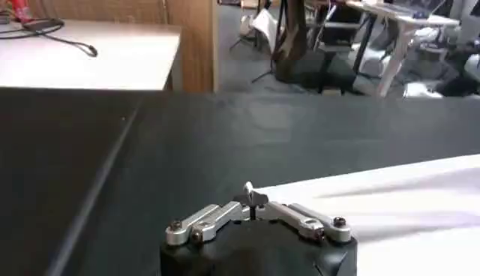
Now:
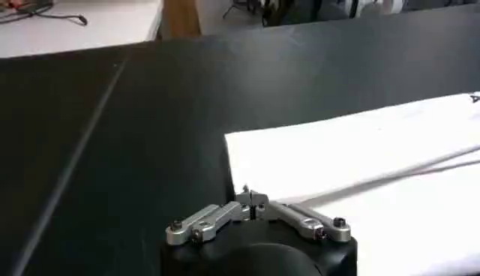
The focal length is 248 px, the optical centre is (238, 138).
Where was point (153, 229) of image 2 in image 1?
out of view
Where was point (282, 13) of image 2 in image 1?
[292, 60]
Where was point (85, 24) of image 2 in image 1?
[94, 55]
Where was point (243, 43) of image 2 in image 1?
[268, 111]
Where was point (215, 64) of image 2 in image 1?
[238, 136]
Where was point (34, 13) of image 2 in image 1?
[40, 33]
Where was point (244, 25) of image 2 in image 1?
[249, 61]
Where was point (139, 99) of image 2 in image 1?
[147, 174]
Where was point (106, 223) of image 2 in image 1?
out of view
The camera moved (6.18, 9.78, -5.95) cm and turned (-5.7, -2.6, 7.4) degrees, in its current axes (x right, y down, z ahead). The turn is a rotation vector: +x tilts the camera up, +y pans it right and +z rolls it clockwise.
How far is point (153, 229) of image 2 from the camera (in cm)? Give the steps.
Same point in image 1: out of view, so can't triangulate
Depth ≈ 24.5 cm
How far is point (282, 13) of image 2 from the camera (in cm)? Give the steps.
Same point in image 1: (292, 60)
Lens distortion: small
Without the rotation = (292, 60) rotated by (5.7, 2.6, -7.4) degrees = (294, 24)
Shift in x = 294 - 282 = 12 px
Pixels from centre = 294 - 238 = 56 px
Depth = (focal length * move right - pixels from centre * move ahead) / shift = (248 * 6.18 - 56 * (-5.95)) / 12 = (1532.64 - (-333.2)) / 12 = 1865.84 / 12 = 155.5 cm
